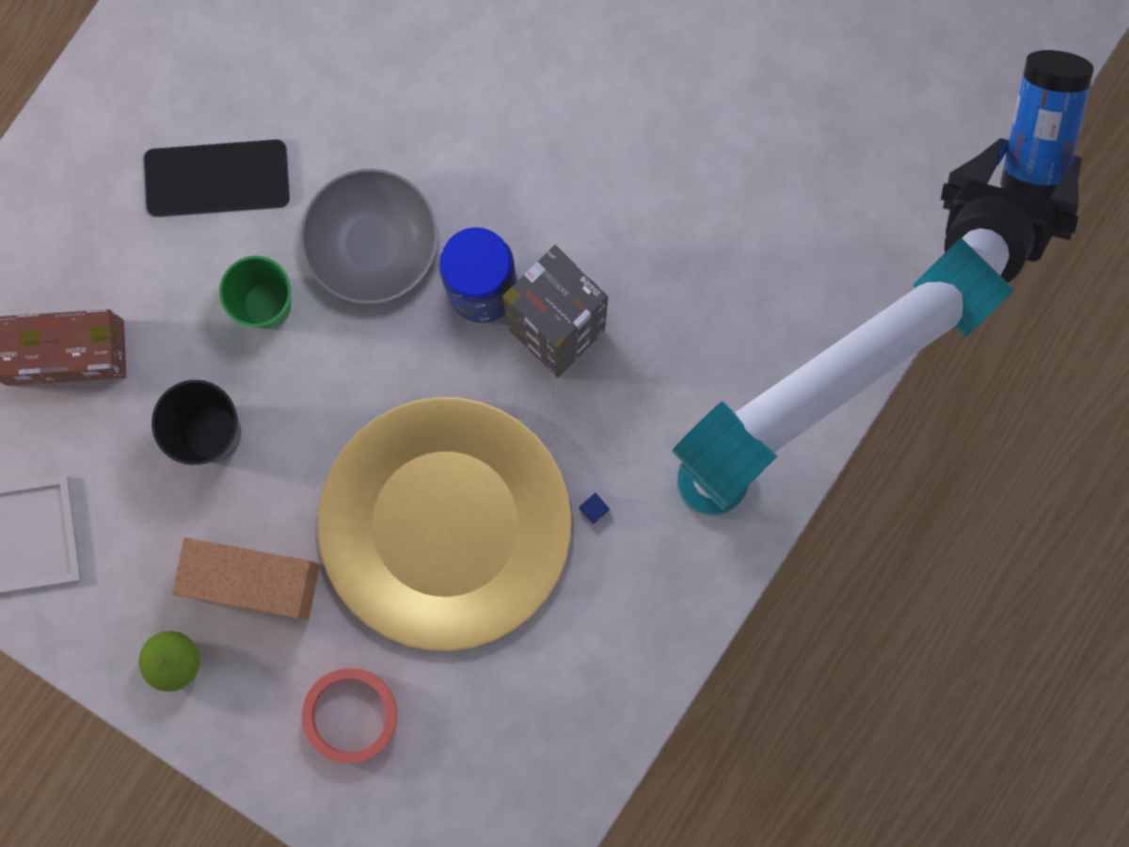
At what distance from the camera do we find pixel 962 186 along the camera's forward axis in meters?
1.800

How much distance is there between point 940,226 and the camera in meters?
2.191

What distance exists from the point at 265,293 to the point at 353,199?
13.5 centimetres

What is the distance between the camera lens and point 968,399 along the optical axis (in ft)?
10.047

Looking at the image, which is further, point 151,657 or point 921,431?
point 921,431

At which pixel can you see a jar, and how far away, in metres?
[477,274], 2.032 metres

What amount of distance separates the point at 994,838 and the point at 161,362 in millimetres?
1485

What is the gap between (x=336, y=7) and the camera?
222.1 cm

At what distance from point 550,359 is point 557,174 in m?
0.232

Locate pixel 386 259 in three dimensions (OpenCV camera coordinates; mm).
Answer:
(-189, -174, 2185)

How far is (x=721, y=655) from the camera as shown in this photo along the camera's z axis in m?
2.141

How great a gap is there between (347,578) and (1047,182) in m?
0.808

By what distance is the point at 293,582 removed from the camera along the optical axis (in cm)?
206.8

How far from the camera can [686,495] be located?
83.68 inches

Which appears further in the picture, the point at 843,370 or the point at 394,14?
the point at 394,14

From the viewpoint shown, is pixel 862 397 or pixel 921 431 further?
pixel 921 431

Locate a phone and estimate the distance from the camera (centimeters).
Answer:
[216, 178], 219.2 centimeters

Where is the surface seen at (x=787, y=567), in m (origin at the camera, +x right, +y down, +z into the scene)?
(0.329, 0.211, 3.036)

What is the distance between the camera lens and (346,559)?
214.1 cm
